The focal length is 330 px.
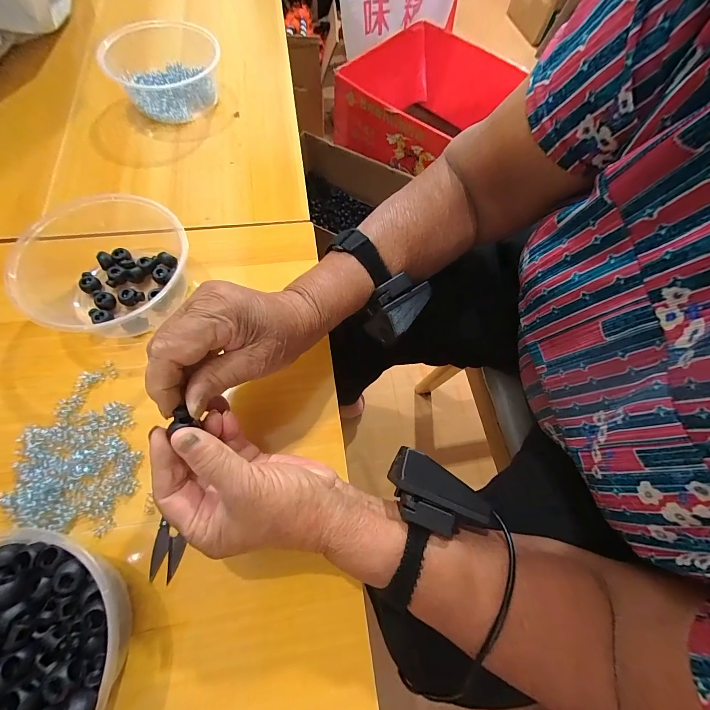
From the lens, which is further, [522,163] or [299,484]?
[522,163]

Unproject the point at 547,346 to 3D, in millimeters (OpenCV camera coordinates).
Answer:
(155, -7, 268)

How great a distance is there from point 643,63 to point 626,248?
0.284 feet

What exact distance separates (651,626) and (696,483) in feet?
0.293

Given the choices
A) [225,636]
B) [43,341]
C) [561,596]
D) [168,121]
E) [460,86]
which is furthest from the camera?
[460,86]

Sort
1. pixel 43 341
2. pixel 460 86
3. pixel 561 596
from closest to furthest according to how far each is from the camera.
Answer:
pixel 561 596 < pixel 43 341 < pixel 460 86

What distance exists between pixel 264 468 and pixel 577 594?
212 mm

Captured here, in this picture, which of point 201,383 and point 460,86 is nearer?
point 201,383

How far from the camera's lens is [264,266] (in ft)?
1.177

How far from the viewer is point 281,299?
0.238m

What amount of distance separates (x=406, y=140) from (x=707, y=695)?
88.3cm

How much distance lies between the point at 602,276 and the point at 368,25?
3.387 feet

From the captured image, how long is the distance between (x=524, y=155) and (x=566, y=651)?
0.316 m

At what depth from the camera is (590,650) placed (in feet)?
0.632

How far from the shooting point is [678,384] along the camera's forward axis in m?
0.170

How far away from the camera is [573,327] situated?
23.7 centimetres

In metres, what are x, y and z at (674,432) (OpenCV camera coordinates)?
(0.167, 0.041, 0.174)

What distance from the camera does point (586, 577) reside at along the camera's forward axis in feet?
0.724

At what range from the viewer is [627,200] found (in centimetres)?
18.0

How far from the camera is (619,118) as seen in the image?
18.1 centimetres

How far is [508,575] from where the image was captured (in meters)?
0.210

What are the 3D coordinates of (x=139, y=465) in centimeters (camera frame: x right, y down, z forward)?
(-18.1, 9.3, 26.7)

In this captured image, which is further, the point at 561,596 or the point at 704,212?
the point at 561,596
